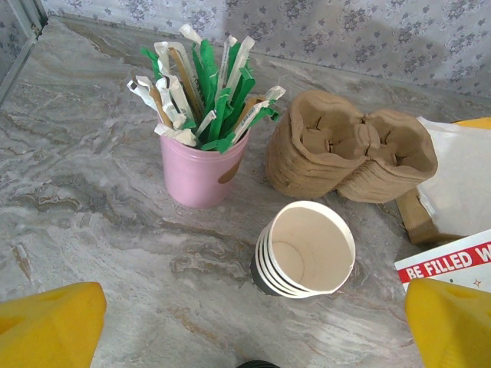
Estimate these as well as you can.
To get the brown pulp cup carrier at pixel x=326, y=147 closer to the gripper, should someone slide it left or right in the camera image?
Left.
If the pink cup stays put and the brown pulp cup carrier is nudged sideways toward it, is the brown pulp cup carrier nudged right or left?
Left.
